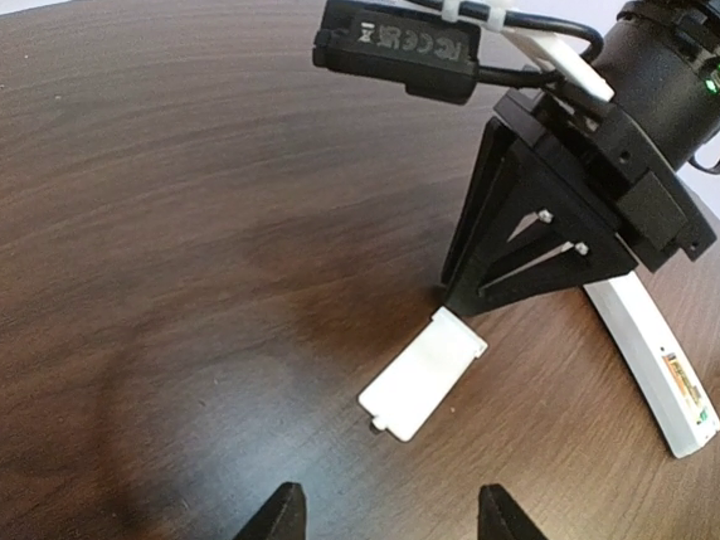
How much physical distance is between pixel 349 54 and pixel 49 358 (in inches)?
5.52

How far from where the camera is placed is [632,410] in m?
0.18

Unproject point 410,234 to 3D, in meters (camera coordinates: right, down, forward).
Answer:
(0.026, -0.018, 0.215)

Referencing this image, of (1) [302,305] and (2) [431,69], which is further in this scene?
(1) [302,305]

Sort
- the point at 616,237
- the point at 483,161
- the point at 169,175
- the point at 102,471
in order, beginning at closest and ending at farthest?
the point at 102,471 < the point at 616,237 < the point at 483,161 < the point at 169,175

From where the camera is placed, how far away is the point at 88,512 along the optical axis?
0.310 feet

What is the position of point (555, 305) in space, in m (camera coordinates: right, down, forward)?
(0.107, 0.019, 0.215)

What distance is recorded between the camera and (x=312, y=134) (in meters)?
0.25

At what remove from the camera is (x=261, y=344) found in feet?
0.49

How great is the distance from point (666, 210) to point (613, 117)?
0.117ft

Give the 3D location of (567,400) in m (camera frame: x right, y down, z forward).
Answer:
(0.096, 0.061, 0.175)

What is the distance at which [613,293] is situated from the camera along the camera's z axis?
0.21 m

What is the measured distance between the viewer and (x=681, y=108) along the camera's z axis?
0.10 metres

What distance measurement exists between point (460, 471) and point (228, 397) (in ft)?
0.28

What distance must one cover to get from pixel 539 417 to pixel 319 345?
0.10 metres

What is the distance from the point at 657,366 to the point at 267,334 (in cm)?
19.6

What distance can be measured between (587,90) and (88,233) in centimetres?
19.6

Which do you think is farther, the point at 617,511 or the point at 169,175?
the point at 169,175

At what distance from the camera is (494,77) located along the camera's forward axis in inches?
4.78

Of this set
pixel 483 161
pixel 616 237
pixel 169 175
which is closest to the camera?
pixel 616 237

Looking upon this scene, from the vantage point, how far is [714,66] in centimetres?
9.5

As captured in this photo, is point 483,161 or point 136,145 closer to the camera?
point 483,161

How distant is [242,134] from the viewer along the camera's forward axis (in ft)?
0.75
